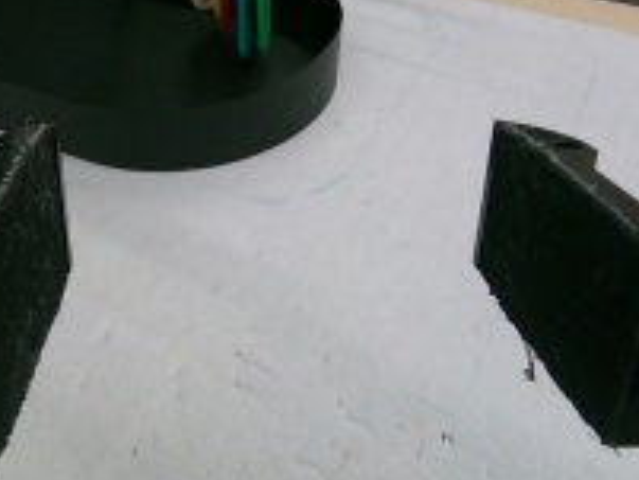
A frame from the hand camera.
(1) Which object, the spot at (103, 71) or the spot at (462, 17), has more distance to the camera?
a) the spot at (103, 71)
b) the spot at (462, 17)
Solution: b) the spot at (462, 17)
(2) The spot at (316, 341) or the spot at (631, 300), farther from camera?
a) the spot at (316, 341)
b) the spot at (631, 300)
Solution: a) the spot at (316, 341)
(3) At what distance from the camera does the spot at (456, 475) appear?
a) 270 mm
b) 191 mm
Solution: b) 191 mm
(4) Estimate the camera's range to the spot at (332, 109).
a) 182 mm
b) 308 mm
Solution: b) 308 mm
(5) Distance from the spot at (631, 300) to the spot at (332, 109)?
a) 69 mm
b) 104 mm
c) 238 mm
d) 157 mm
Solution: c) 238 mm
